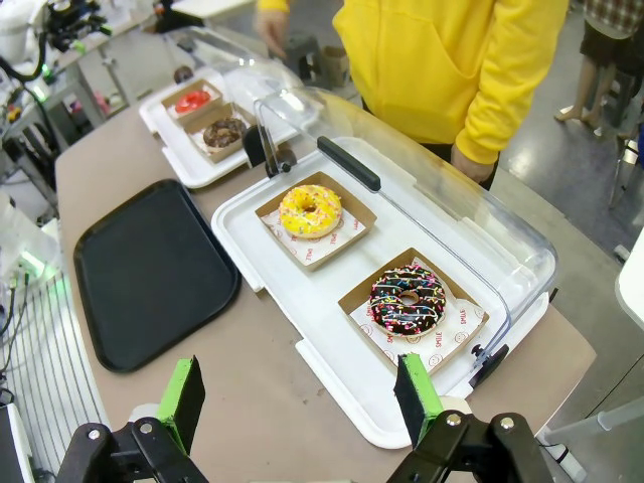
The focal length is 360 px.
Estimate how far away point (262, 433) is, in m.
0.393
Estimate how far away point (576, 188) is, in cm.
164.0
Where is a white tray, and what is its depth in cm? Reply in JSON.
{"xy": [358, 377], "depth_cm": 41.4}
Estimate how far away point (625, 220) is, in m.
1.458
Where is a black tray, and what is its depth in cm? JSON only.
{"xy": [155, 274], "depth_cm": 55.3}
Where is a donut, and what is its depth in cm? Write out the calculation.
Pixel: (413, 284)
Edge pixels: (369, 300), (445, 300)
Size in the image = 445 − 369 = 76 px
True size ≈ 9.2 cm
Distance = focal length × true size ÷ size in the image = 360 × 9.2 ÷ 76 = 43.6 cm
